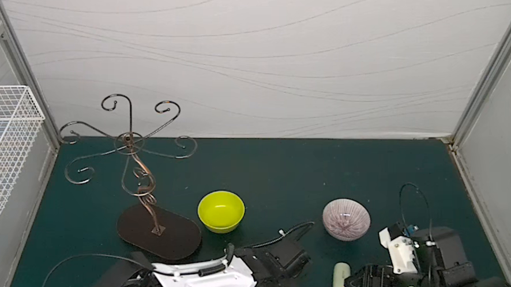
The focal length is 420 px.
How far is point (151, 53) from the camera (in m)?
1.053
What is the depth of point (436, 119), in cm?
121.4
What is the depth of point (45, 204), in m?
1.099
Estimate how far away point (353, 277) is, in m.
0.763
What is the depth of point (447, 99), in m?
1.169
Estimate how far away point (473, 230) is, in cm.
106.4
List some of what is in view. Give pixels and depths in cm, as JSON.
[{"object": "lime green bowl", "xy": [221, 211], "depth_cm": 105.2}, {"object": "copper wire jewelry stand", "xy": [138, 226], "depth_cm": 101.9}, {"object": "pink striped bowl", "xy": [346, 220], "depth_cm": 104.6}]
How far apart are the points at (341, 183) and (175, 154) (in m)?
0.542
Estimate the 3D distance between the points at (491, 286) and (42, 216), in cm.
98.3
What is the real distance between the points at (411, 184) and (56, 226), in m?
0.928
